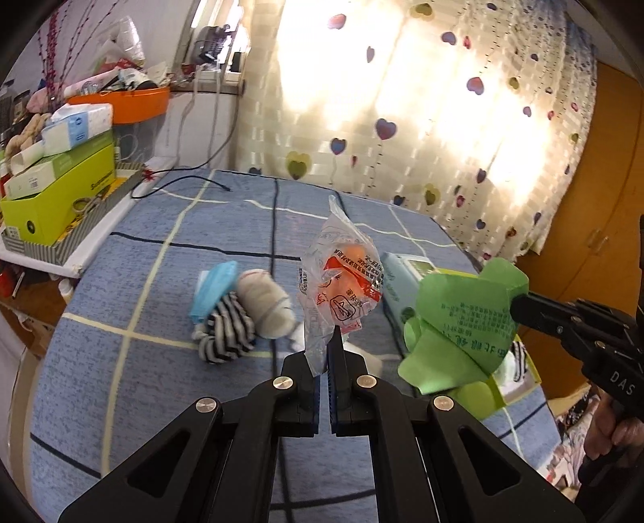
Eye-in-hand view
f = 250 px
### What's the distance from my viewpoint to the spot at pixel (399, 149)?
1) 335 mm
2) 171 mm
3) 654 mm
3

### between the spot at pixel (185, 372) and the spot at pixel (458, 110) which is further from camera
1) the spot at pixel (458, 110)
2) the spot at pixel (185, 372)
1

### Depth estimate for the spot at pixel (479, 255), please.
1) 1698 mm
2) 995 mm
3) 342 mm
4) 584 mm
2

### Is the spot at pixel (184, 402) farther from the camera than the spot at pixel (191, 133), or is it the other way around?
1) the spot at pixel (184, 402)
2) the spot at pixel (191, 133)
2

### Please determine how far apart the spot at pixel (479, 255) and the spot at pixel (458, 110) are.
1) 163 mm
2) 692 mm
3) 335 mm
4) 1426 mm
2

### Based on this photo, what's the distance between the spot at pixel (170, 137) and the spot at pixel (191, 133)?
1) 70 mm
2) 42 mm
1

